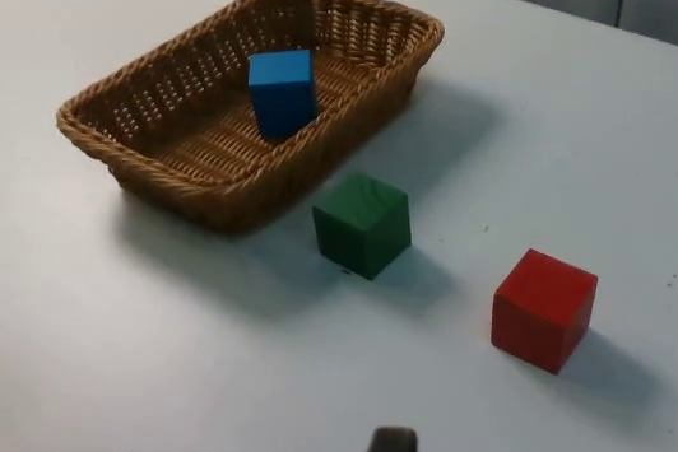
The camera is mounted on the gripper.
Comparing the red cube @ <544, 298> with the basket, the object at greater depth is the basket.
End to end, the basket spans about 296 mm.
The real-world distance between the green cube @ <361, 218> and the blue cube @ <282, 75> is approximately 175 mm.
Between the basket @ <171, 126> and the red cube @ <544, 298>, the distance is 380 mm.
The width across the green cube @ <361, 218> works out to 74 mm.
